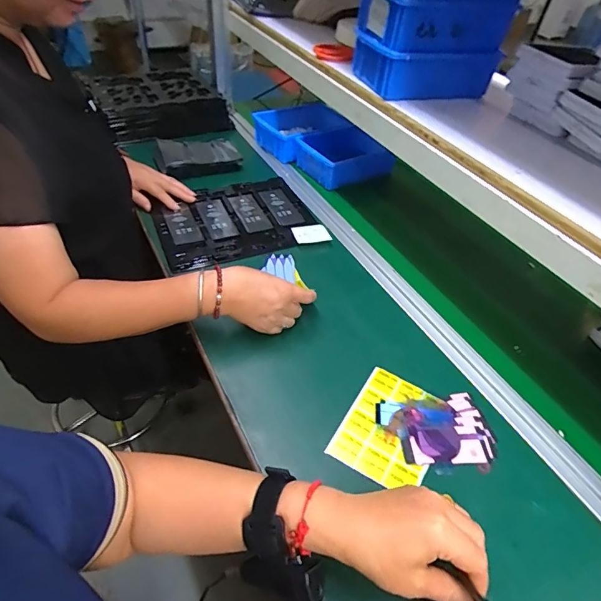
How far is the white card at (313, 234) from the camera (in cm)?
73.7
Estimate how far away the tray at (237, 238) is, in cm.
74.9
